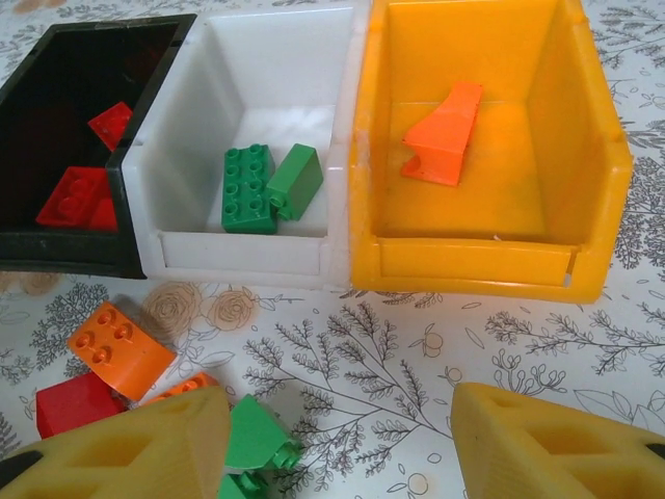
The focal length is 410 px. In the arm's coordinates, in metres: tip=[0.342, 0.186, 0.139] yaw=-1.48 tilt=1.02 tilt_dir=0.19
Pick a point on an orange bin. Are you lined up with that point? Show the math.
Orange bin: pixel (469, 259)
Going straight down, the gripper lands at: (380, 458)
Error right in the picture ~ 0.053 m
Error up in the picture ~ 0.081 m
Picture right, in the arm's axes = (cos(yaw), sin(yaw)) = (cos(-1.48), sin(-1.48)) = (0.091, -0.996)
Picture up, in the arm's axes = (-sin(yaw), cos(yaw)) = (0.996, 0.091)
Move = error right * picture right + error up * picture up = 0.053 * (0.091, -0.996) + 0.081 * (0.996, 0.091) = (0.085, -0.045) m
Target = tip + move = (0.342, 0.186) + (0.085, -0.045) = (0.427, 0.141) m
Length of the move = sqrt(0.085**2 + (-0.045)**2) = 0.096 m
Lined up (within 0.02 m)? 0.096 >= 0.02, so no
